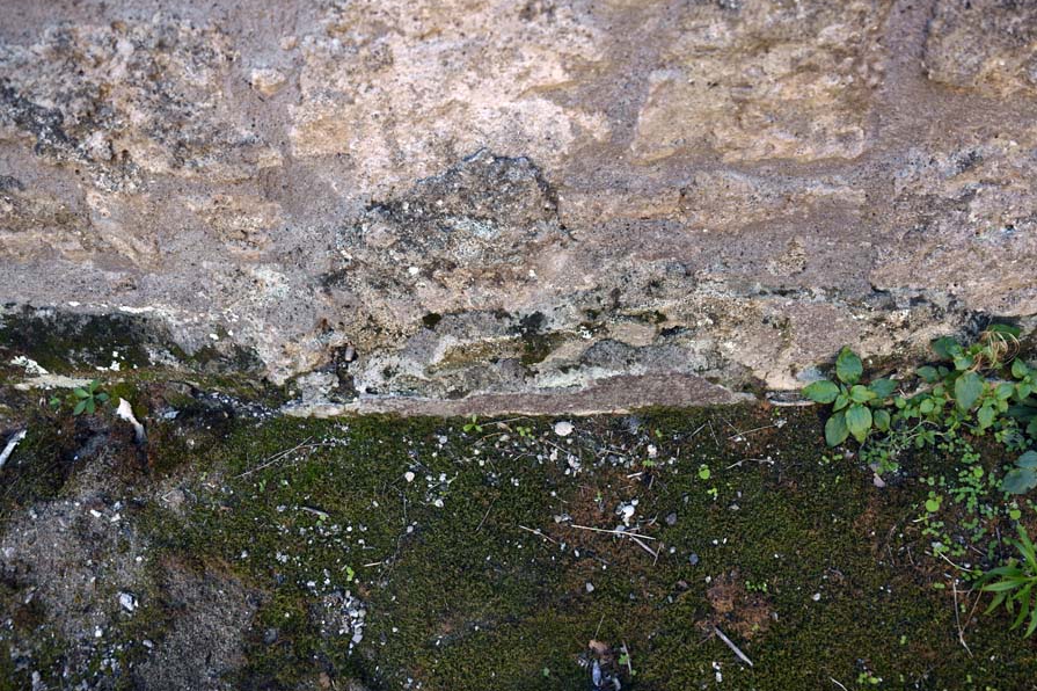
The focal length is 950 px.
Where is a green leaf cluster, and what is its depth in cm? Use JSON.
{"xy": [852, 401], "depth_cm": 74.8}
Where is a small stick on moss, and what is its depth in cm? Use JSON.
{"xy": [283, 456], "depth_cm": 77.3}
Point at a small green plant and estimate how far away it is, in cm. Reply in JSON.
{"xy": [1035, 588], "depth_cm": 72.1}
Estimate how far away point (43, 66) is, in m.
0.56
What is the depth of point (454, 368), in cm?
75.1
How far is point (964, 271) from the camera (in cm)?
66.7
